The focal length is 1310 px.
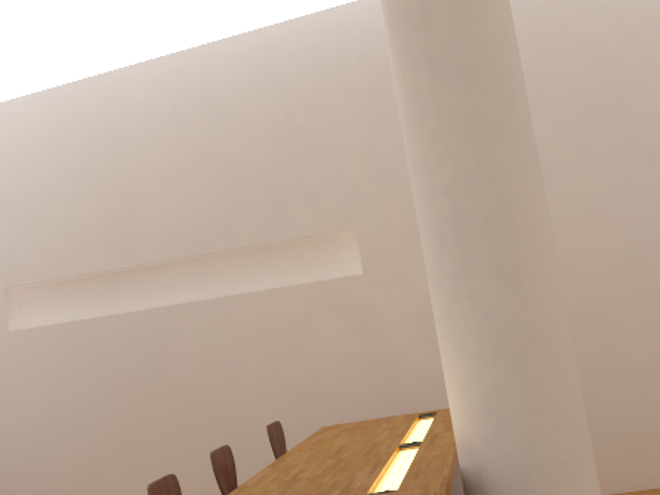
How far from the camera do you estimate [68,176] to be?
768 cm

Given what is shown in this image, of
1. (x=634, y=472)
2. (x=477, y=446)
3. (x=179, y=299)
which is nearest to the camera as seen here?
(x=477, y=446)

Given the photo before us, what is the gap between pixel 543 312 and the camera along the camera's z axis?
4180 millimetres

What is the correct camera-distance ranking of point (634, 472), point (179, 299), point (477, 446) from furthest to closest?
point (179, 299) → point (634, 472) → point (477, 446)

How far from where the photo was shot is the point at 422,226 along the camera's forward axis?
4.32 m

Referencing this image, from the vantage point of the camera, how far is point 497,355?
4145mm

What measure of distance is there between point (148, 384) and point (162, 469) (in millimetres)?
481

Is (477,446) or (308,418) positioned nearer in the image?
(477,446)

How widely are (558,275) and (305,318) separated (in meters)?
3.32

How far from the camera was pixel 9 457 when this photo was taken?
25.1 feet

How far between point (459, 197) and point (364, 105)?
11.1 feet

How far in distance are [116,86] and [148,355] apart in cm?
159

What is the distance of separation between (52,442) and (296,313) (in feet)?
5.28

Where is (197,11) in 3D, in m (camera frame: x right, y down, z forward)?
(-0.79, -1.42, 7.75)

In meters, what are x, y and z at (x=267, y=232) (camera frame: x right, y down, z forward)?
(-0.36, -0.09, 7.52)

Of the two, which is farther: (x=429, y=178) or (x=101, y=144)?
(x=101, y=144)

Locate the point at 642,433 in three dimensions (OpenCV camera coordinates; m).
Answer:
(1.68, 1.00, 7.23)

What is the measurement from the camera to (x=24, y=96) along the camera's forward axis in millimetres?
7736

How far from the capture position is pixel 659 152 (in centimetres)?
728

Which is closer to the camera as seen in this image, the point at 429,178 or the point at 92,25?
the point at 429,178

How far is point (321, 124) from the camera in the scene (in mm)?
7514

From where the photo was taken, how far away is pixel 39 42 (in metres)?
7.87

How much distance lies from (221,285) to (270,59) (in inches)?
53.8
